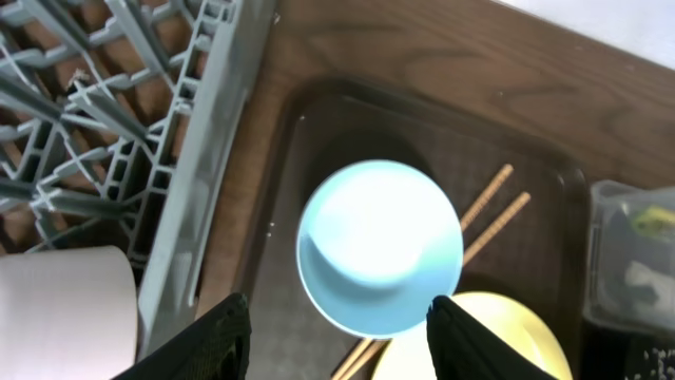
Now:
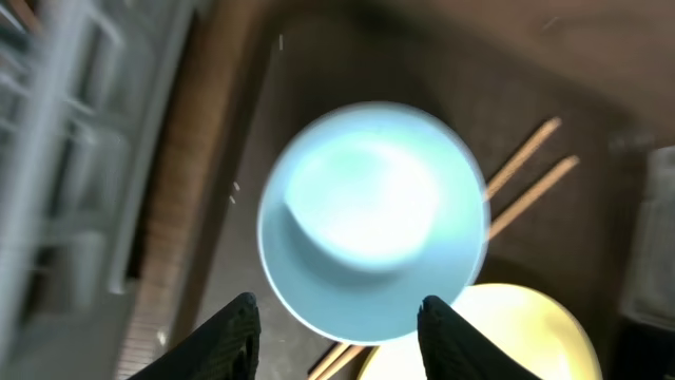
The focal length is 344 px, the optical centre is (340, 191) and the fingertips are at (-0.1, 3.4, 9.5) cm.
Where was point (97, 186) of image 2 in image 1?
[191, 221]
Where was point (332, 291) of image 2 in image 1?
[349, 304]
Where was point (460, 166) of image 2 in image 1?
[438, 202]
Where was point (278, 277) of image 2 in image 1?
[313, 291]
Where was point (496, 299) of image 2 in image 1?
[478, 305]
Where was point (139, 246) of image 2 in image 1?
[202, 271]
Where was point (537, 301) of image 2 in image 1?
[511, 306]
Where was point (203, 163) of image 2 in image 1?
[248, 206]
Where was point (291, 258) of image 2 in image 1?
[318, 278]
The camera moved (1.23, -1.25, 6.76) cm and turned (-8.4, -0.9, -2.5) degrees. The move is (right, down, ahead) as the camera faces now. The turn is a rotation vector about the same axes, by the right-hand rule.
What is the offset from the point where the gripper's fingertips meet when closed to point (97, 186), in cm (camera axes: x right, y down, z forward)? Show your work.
In image 1: (191, 221)
Lens distortion: small
With the camera's turn undone = (191, 221) rotated by (8.4, 0.9, 2.5) degrees = (197, 164)
Shift in x = 197 - 97 = 100 px
Pixels from centre = 197 - 340 = -143 px
Depth = (focal length * move right - pixels from centre * move ahead) / shift = (344 * 1.23 - (-143) * 6.76) / 100 = (423.12 - (-966.68)) / 100 = 1389.8 / 100 = 13.9 cm
Right of the camera = (x - centre x) * depth / focal length = (97 - 340) * 13.9 / 344 = -9.8 cm
Down from the camera = (y - centre y) * depth / focal length = (186 - 191) * 13.9 / 344 = -0.2 cm
Offset = (right, down, depth) - fingertips = (-9.8, -0.2, 13.9) - (-0.1, 3.4, 9.5) = (-9.7, -3.6, 4.4) cm
Between the fingers? no
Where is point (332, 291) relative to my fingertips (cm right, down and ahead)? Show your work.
In image 1: (349, 304)
Lens distortion: small
With the camera's turn undone = (349, 304) rotated by (8.4, 0.9, 2.5) degrees = (350, 251)
Shift in y = 251 - 291 = -40 px
Pixels from centre = 251 - 191 = 60 px
Depth = (focal length * move down - pixels from centre * move ahead) / shift = (344 * (-1.25) - 60 * 6.76) / (-40) = (-430 - 405.6) / (-40) = -835.6 / (-40) = 20.9 cm
Right of the camera = (x - centre x) * depth / focal length = (332 - 340) * 20.9 / 344 = -0.5 cm
Down from the camera = (y - centre y) * depth / focal length = (291 - 191) * 20.9 / 344 = 6.1 cm
Offset = (right, down, depth) - fingertips = (-0.5, 6.1, 20.9) - (-0.1, 3.4, 9.5) = (-0.4, 2.7, 11.4) cm
Between the fingers? no
